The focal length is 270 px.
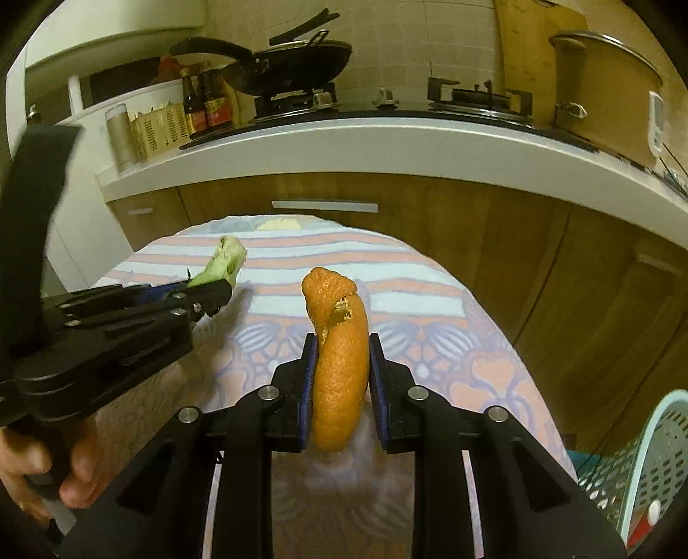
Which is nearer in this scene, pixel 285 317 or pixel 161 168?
pixel 285 317

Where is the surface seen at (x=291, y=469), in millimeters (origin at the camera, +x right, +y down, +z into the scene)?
(-28, 103, 115)

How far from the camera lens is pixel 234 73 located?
1.285 ft

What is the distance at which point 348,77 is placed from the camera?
65.1cm

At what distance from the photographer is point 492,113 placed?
331 millimetres

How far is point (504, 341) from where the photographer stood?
0.16 m

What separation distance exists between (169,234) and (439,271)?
1.817 feet

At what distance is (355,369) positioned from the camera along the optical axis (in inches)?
3.55

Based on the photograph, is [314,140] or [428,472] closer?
[428,472]

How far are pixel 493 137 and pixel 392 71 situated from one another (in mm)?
634

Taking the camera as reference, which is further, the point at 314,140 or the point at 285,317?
the point at 314,140

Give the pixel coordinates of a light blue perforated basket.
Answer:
(658, 464)

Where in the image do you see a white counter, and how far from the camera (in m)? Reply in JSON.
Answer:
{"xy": [387, 142], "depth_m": 0.235}

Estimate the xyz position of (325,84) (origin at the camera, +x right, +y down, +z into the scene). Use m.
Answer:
(-0.041, -0.440, 0.477)

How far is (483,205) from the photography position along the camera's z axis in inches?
9.83

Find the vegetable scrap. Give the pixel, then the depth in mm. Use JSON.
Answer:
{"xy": [224, 262], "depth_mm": 174}

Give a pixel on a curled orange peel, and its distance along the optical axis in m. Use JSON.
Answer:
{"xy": [339, 366], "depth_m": 0.089}

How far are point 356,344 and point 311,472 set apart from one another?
0.274 ft

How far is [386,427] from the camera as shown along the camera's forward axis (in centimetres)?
6.8

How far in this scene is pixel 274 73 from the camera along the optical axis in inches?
15.30

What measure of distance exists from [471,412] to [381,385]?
33 millimetres
